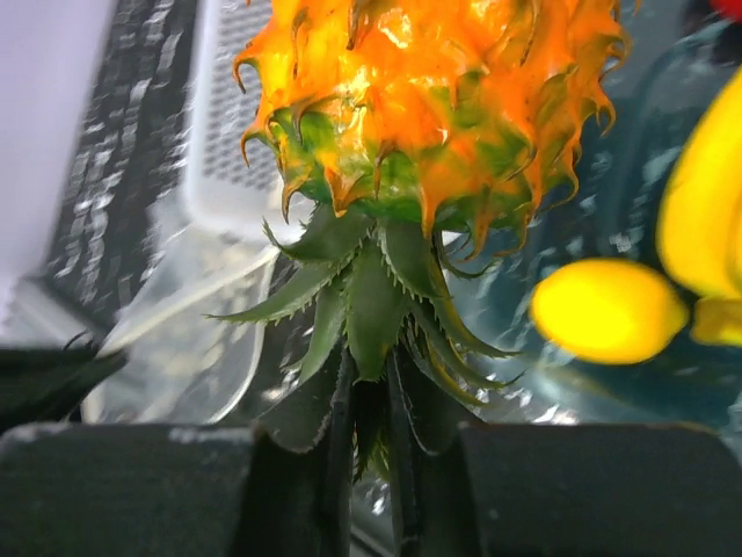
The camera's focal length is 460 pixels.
the yellow lemon at (609, 310), width Answer: Looks like 68 millimeters.
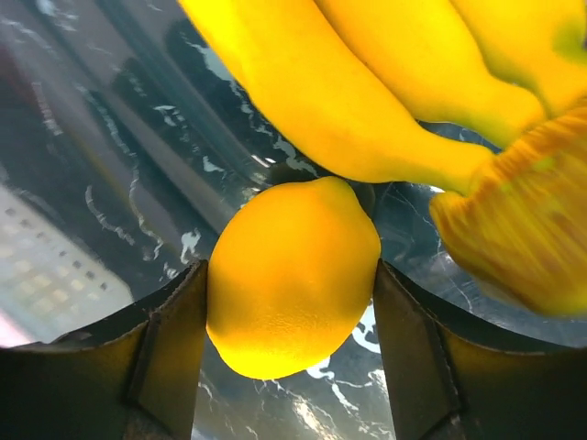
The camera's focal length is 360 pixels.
the lemon at (293, 307), width Answer: Looks like 62 millimeters.
